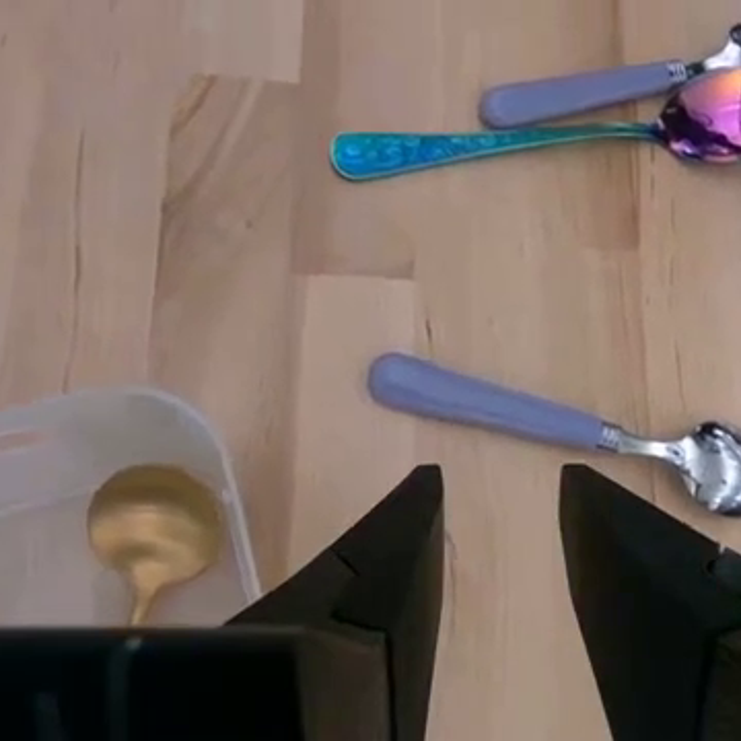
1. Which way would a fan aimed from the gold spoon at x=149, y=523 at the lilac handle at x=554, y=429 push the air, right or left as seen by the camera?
right
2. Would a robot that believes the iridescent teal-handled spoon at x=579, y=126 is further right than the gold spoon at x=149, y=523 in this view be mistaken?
no
